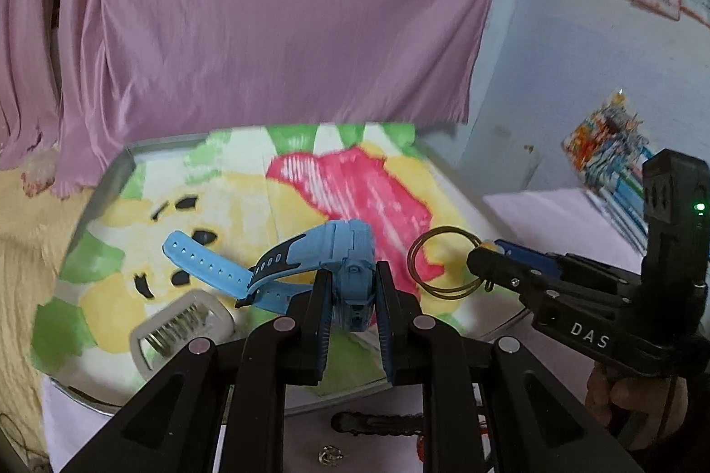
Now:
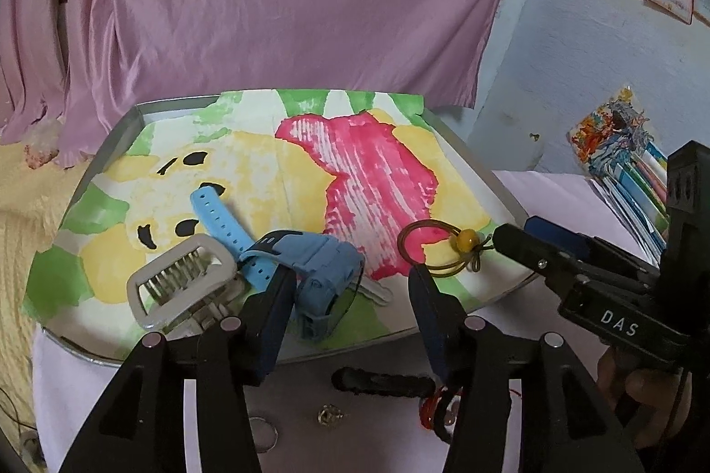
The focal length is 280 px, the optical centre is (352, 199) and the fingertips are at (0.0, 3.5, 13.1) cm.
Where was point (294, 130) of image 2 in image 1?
[284, 169]
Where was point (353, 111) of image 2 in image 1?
[344, 145]
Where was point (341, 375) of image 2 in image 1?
[340, 419]
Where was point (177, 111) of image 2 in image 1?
[167, 152]
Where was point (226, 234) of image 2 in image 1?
[225, 276]
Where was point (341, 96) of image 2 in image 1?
[330, 132]
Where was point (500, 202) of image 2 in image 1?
[493, 230]
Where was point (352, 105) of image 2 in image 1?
[342, 140]
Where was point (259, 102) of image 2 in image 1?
[248, 141]
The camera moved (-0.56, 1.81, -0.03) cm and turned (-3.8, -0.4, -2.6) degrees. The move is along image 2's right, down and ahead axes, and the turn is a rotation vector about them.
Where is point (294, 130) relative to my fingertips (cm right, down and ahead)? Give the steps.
Same point in image 1: (284, 169)
Lens distortion: too large to triangulate
Depth: about 27.0 cm
Right of the camera: about -5.9 cm
Down from the camera: about -6.9 cm
From the fingertips = (right, down, depth) - fingertips = (-5.9, -6.9, 27.0) - (0.0, 3.5, 13.1) = (-5.9, -10.4, 13.9) cm
Is that point where the fingertips would close? no
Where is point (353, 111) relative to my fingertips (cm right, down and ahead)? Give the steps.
Same point in image 1: (344, 145)
Lens distortion: too large to triangulate
Depth: about 30.0 cm
Right of the camera: about 0.1 cm
Down from the camera: about -9.8 cm
From the fingertips = (right, down, depth) - fingertips = (0.1, -9.8, 30.0) - (0.0, 3.5, 13.1) = (0.1, -13.3, 16.9) cm
Is that point where the fingertips would close? no
